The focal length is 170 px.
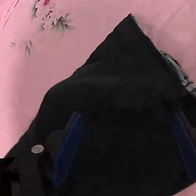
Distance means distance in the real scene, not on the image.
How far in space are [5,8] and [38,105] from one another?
0.336 metres

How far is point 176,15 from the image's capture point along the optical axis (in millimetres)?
169

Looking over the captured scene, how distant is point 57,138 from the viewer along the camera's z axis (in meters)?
0.094

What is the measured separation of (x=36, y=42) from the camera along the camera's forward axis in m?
0.328

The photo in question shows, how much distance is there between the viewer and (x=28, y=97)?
1.101 feet

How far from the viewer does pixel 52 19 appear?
0.303m

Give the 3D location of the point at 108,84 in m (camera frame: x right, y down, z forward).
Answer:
(0.013, -0.016, 0.201)

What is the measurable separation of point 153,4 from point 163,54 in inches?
2.81

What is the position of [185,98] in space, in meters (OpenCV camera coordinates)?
(0.085, 0.002, 0.156)

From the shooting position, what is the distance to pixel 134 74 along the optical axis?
0.624ft

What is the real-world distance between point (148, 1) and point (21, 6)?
0.345 metres

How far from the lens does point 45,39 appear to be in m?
0.311

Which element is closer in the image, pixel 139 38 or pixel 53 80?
pixel 139 38

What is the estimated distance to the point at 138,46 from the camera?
191mm

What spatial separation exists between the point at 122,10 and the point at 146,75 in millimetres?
102

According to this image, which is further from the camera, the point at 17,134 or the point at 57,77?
the point at 17,134

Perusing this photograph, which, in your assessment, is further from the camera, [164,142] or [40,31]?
[40,31]
